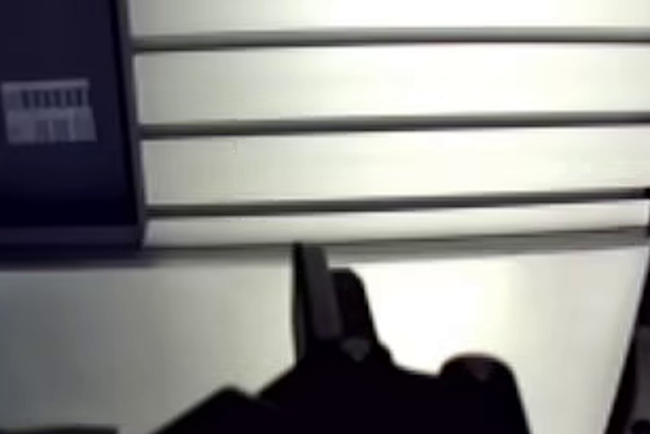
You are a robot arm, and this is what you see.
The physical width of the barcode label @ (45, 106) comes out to 0.035 m.
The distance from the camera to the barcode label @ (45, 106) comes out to 0.435 m.
